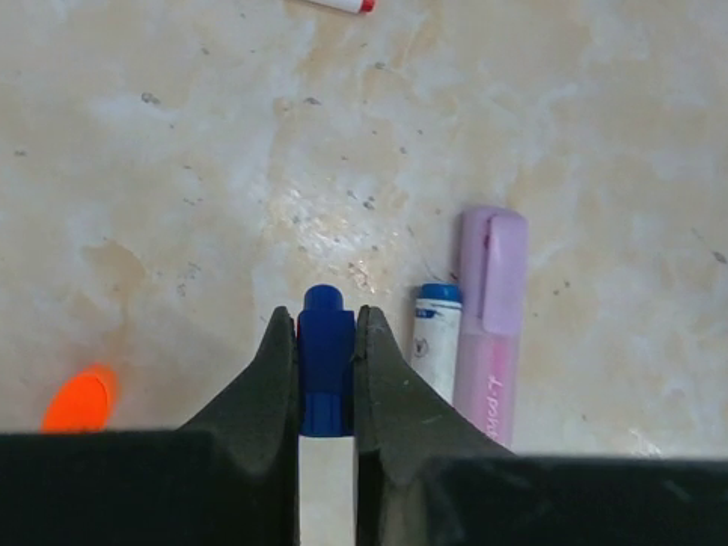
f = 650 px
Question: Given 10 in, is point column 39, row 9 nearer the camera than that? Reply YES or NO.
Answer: YES

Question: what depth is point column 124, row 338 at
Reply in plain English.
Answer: Roughly 8 in.

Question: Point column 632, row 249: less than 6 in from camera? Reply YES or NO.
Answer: NO

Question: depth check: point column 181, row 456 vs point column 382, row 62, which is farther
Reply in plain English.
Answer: Point column 382, row 62 is deeper.

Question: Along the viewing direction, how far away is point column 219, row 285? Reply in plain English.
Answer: 8 in or so.

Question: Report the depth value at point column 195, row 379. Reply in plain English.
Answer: The camera is 8 in from point column 195, row 379.

